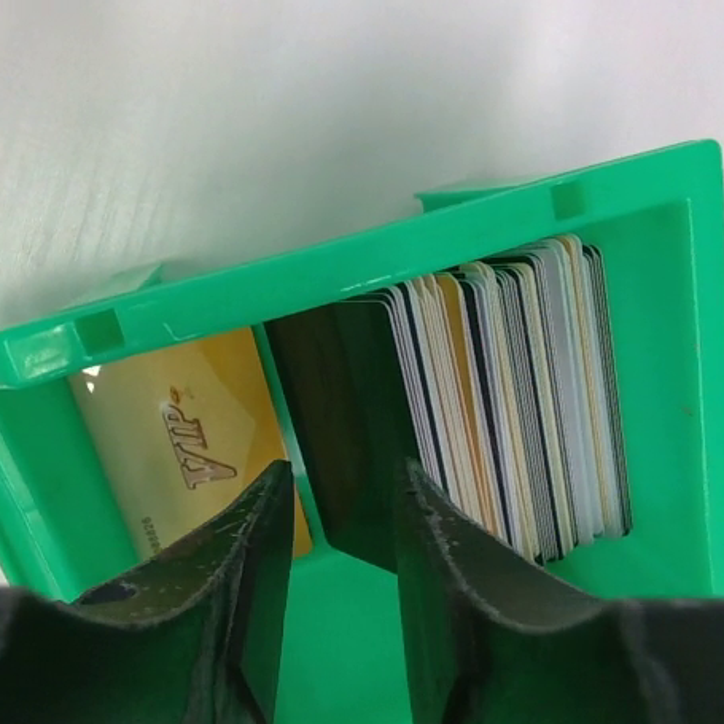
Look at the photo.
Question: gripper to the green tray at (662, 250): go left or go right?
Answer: Right

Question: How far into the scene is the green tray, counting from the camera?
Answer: ~138 millimeters

